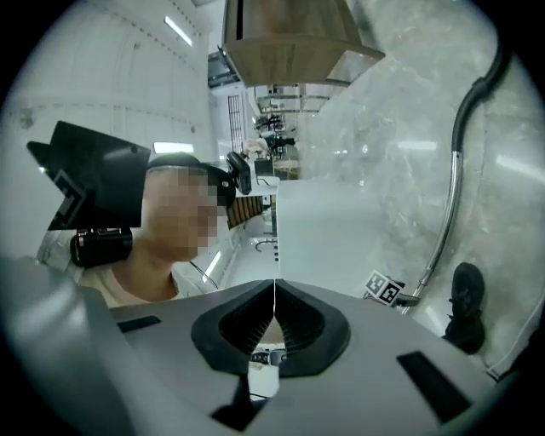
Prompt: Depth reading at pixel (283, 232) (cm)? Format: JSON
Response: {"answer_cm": 62}

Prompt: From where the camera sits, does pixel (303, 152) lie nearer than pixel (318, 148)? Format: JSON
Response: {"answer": false}

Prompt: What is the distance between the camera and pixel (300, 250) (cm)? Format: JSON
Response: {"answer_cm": 65}

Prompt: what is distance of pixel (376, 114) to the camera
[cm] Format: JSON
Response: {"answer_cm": 47}

